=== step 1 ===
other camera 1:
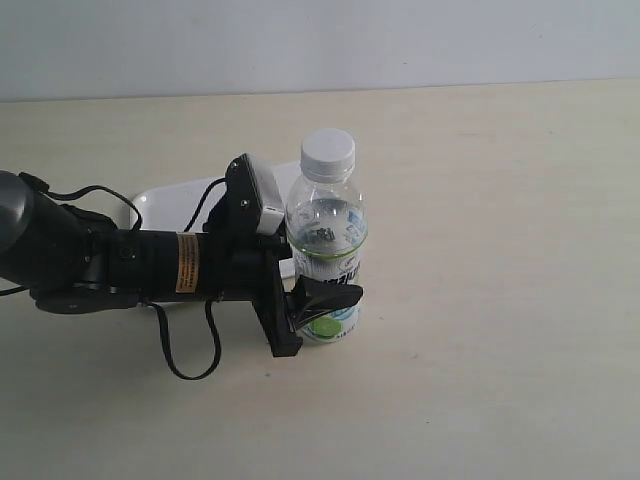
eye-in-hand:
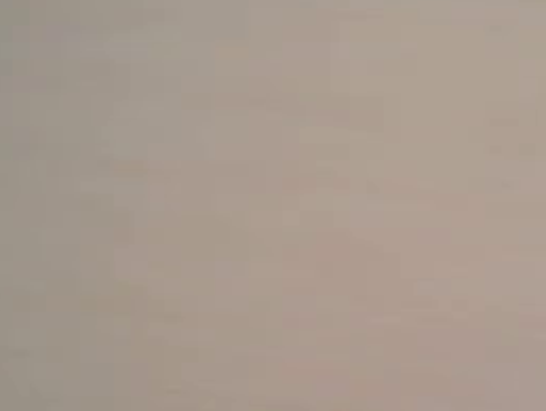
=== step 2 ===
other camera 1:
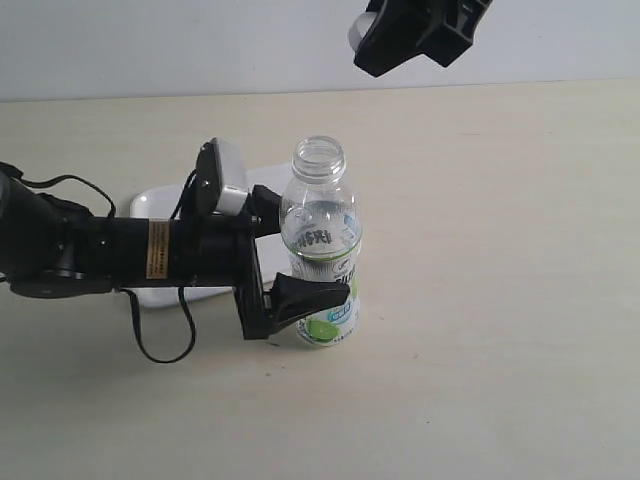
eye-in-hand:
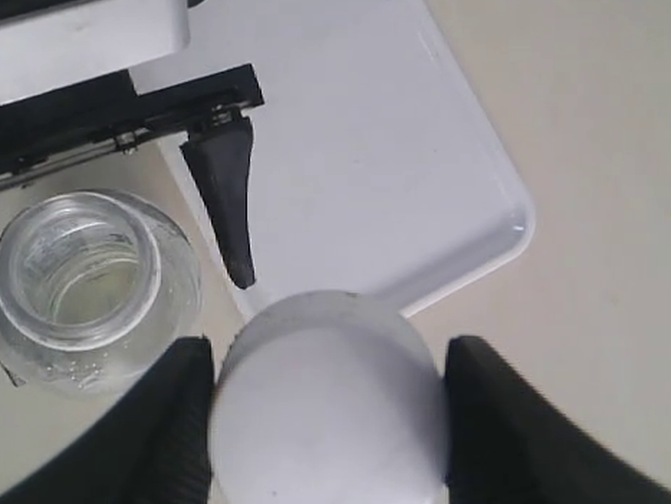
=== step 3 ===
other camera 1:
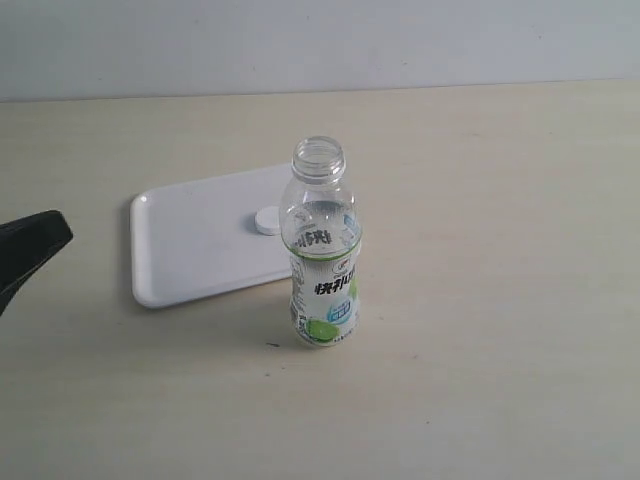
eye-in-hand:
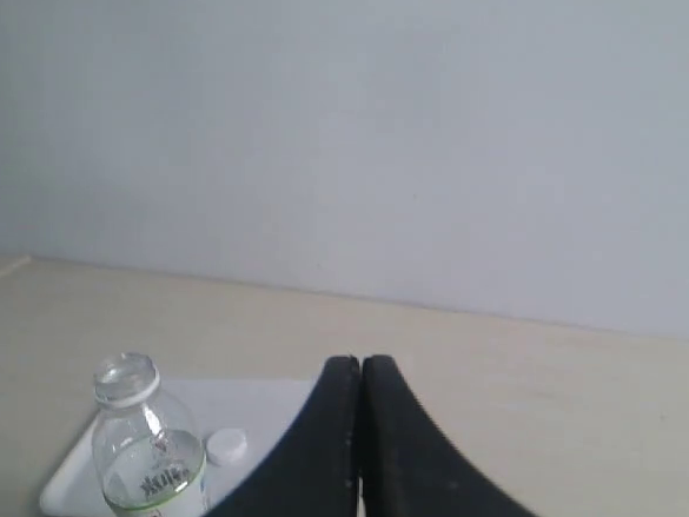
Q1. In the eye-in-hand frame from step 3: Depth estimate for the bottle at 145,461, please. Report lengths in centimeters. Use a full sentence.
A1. The bottle at 145,461 has a depth from the camera of 39.3 centimeters.

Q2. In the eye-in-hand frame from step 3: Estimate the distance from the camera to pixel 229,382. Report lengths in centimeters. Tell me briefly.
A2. In camera coordinates, pixel 229,382 has a depth of 70.5 centimeters.

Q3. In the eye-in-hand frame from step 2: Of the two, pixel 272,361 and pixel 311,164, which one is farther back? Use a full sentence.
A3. Of pixel 272,361 and pixel 311,164, the one with the larger depth is pixel 311,164.

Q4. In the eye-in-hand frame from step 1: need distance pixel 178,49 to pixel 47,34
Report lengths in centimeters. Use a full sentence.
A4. The direct distance between pixel 178,49 and pixel 47,34 works out to 6.5 centimeters.

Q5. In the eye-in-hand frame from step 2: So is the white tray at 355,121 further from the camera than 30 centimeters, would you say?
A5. yep

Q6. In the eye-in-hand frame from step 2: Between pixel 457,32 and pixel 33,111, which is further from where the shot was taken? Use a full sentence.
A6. In terms of distance to the camera, between pixel 33,111 and pixel 457,32 the larger belongs to pixel 457,32.

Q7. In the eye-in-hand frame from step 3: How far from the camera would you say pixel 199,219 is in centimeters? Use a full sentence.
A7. Relative to the camera, pixel 199,219 sits at a depth of 91.5 centimeters.

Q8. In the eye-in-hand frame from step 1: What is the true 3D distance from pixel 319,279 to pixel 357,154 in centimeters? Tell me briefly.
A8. distance from pixel 319,279 to pixel 357,154 is roughly 6.6 centimeters

